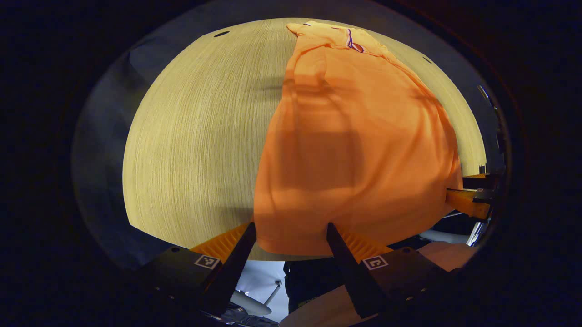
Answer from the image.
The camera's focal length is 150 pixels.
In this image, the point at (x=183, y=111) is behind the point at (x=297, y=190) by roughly 1.0 inches.
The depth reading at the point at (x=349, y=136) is 5.9 inches.
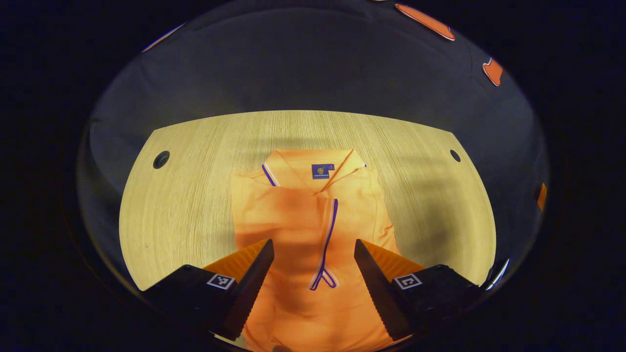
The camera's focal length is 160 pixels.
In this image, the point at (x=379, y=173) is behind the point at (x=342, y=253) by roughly 3.6 inches.
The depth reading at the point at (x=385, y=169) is 11.6 inches.
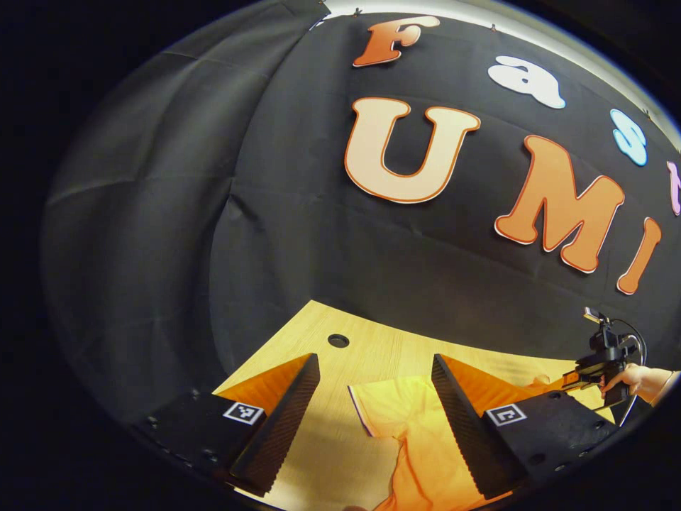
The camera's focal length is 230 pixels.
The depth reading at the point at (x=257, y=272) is 25.6 inches.
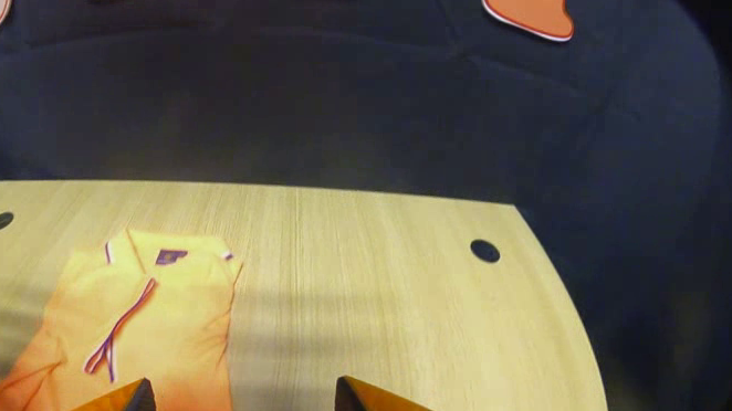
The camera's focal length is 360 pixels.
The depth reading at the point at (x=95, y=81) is 15.2 inches.
